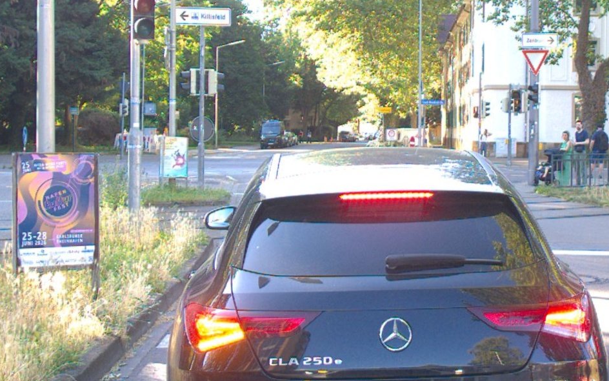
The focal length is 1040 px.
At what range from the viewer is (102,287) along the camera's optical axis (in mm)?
8499

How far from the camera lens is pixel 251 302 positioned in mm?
3643

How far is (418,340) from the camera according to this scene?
3504 mm

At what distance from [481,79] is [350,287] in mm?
59939

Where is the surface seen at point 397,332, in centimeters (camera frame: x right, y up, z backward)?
(32, -46, -356)

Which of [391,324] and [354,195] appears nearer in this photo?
[391,324]

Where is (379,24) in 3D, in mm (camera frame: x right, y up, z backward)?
(4563, 9636, -62966)

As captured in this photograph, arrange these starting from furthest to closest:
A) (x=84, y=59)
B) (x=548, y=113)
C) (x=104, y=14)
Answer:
(x=104, y=14), (x=84, y=59), (x=548, y=113)

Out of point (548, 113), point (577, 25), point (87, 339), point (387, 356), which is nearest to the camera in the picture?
point (387, 356)

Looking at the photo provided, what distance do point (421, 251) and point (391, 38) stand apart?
193 feet

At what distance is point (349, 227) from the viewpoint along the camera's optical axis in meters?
3.95

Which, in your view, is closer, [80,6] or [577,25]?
[577,25]

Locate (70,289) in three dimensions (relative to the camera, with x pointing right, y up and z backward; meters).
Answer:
(-1.92, -0.78, -8.82)

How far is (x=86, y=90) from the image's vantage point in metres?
60.0

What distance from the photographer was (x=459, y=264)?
12.5ft

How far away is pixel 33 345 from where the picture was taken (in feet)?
20.1

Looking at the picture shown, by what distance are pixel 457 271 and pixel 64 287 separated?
14.7ft

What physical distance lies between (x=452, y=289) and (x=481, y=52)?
60.5 m

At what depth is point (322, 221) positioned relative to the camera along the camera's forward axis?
4.06 metres

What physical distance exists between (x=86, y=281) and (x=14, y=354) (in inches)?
118

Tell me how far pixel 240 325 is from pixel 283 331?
0.16 m

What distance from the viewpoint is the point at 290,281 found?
12.2 feet

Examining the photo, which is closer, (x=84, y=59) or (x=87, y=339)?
(x=87, y=339)
